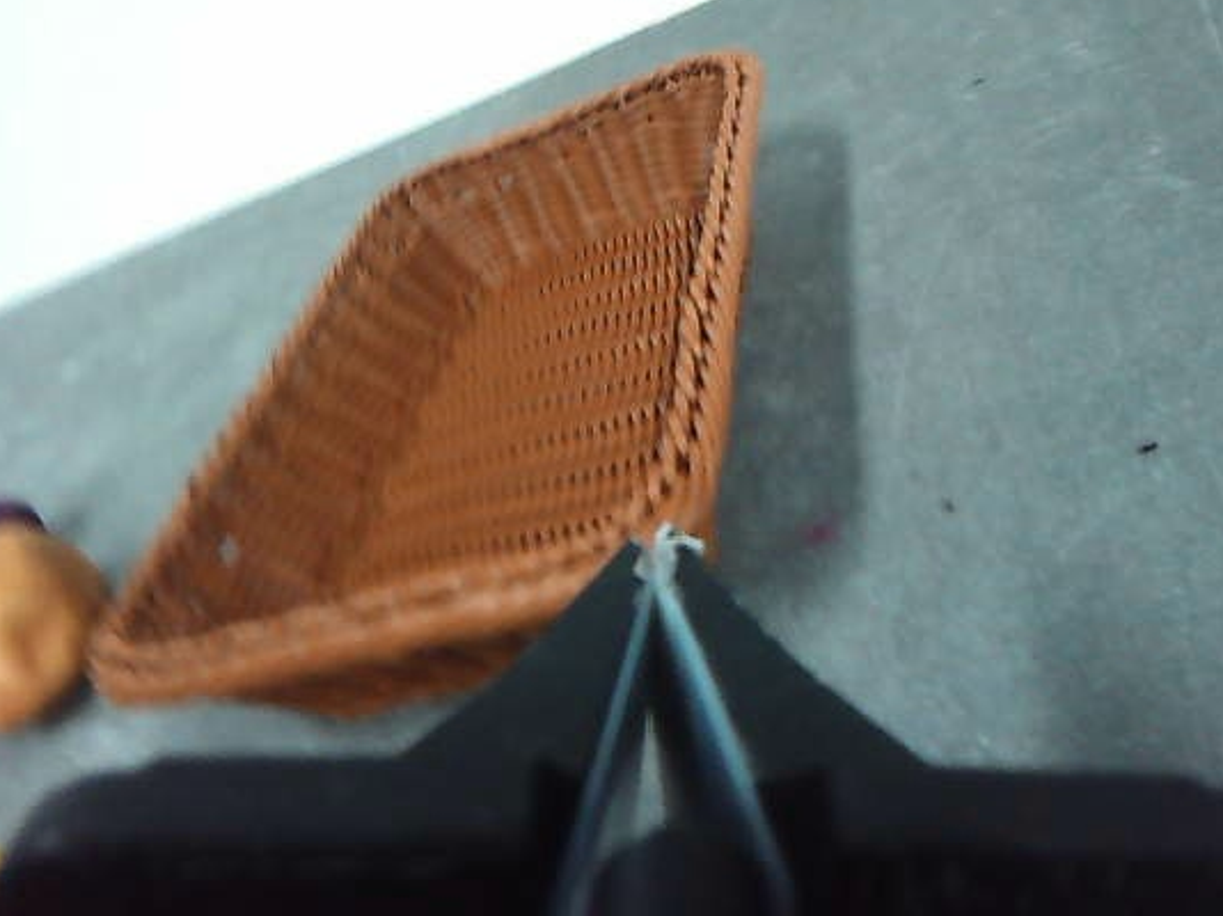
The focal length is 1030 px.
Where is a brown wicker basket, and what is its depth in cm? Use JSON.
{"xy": [493, 401], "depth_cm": 39.7}
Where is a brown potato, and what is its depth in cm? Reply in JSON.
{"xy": [14, 601], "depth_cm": 37.4}
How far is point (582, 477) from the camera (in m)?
0.340
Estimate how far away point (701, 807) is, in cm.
9.4
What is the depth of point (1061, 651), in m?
0.238
